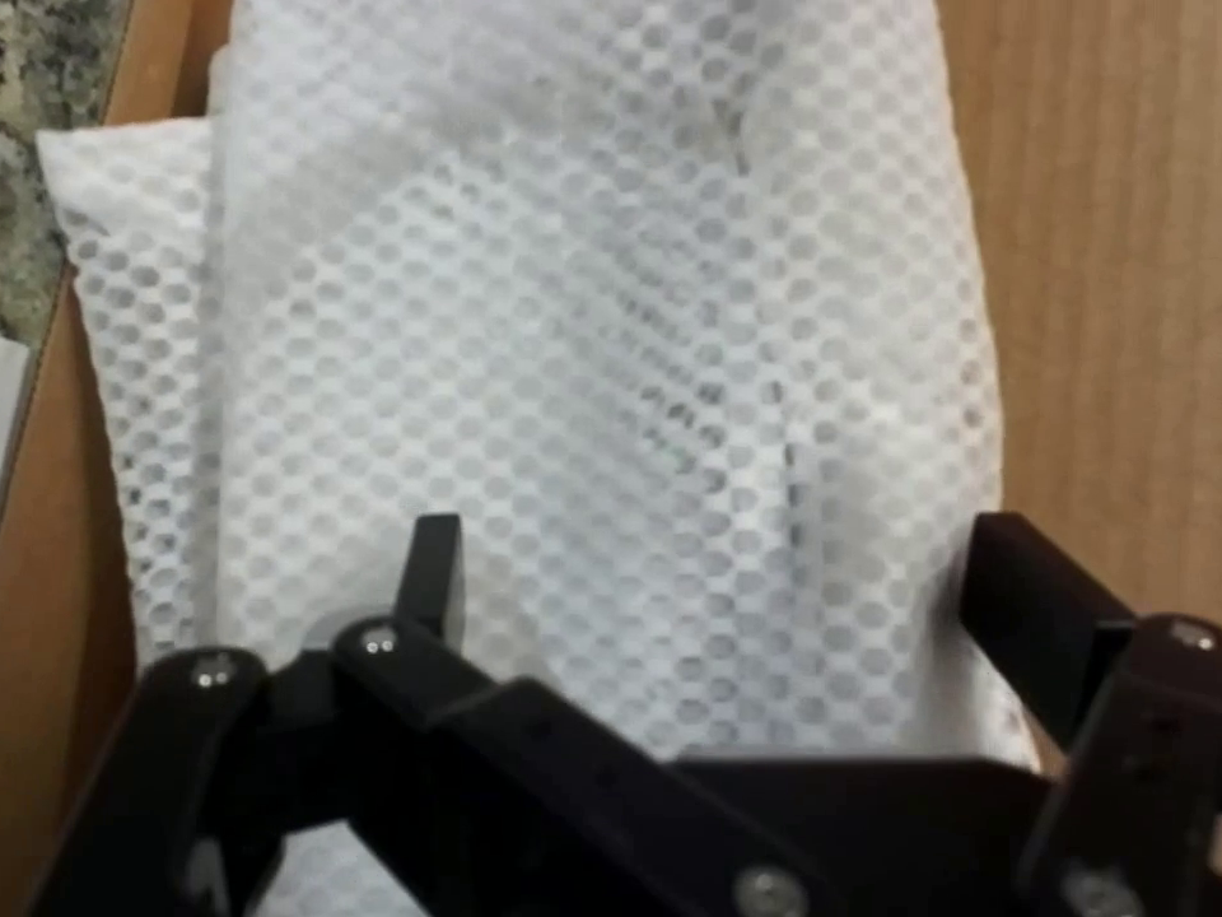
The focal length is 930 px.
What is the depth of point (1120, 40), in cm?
18.3
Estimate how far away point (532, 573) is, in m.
0.159
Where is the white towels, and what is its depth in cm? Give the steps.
Pixel: (592, 320)
Edges: (99, 380), (996, 380)
Apparent span = 996 - 99 = 897 px
Real span ~ 15.9 cm
Depth = focal length * real span / apparent span = 930 * 15.9 / 897 = 16.5 cm
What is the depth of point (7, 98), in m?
0.233
